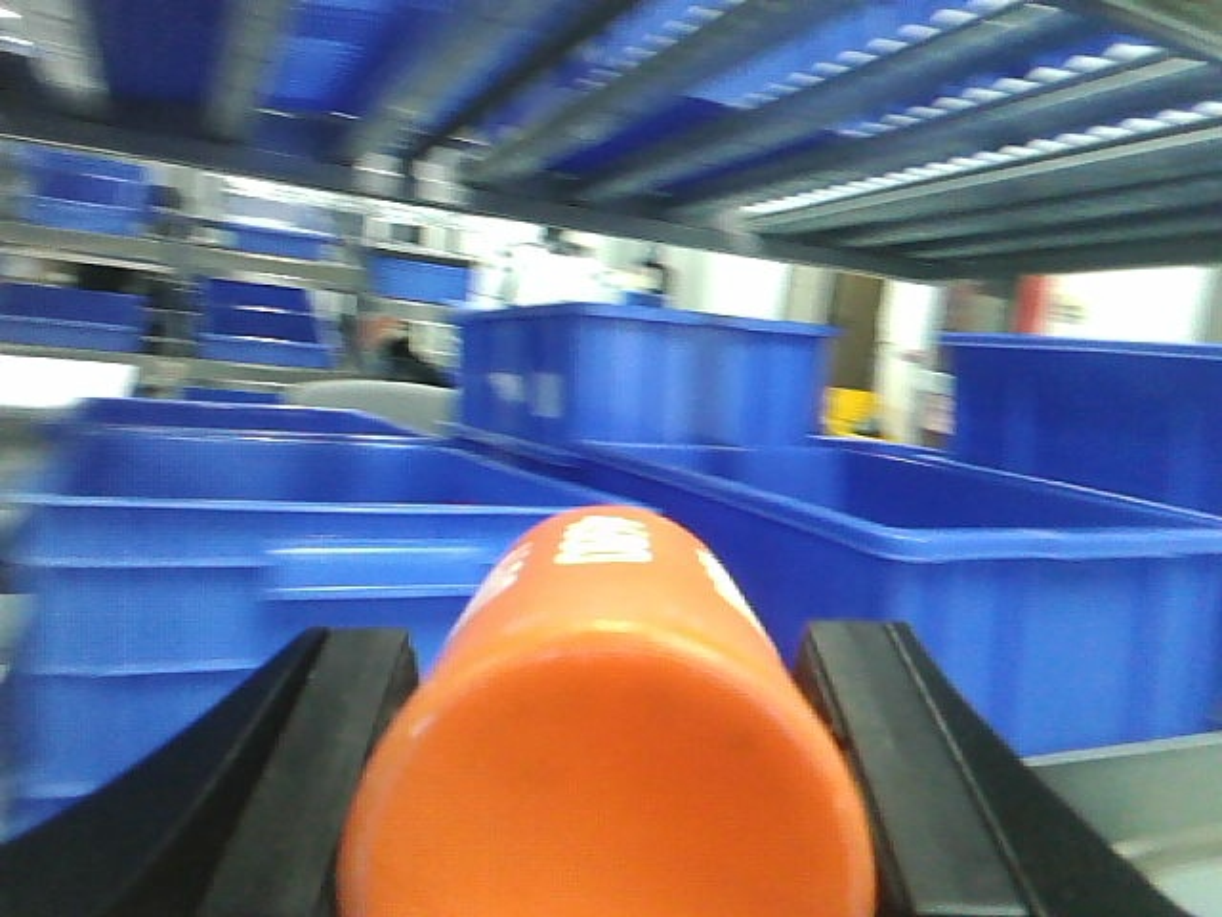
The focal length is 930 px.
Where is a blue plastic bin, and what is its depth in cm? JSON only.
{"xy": [575, 371], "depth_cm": 99.6}
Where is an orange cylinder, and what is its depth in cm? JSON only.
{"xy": [608, 753], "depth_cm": 8.7}
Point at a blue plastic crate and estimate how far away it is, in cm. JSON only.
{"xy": [1104, 415], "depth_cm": 95.7}
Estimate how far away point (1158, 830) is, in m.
0.63
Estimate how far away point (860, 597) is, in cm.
58.3
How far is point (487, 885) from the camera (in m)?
0.09
